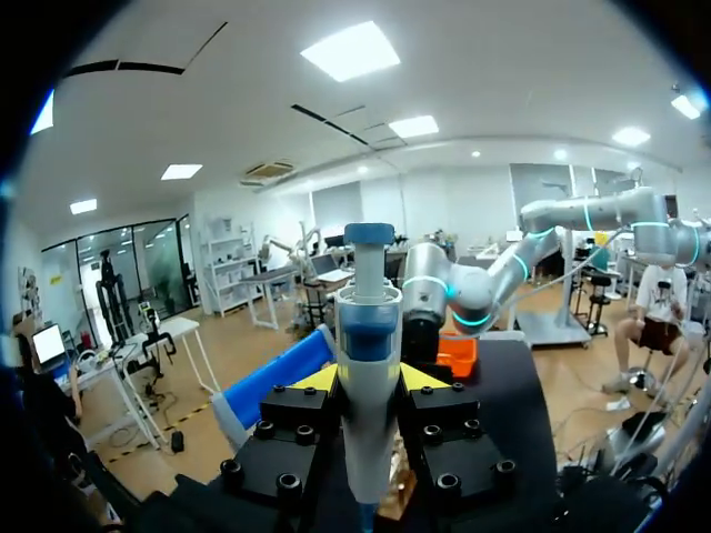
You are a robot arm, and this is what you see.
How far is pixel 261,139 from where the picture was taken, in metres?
2.46 metres
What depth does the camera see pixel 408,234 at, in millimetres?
5492 millimetres
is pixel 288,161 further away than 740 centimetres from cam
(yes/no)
no
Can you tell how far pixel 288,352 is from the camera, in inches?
16 inches
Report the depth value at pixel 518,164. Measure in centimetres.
408 centimetres
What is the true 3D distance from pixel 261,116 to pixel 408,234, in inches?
167 inches
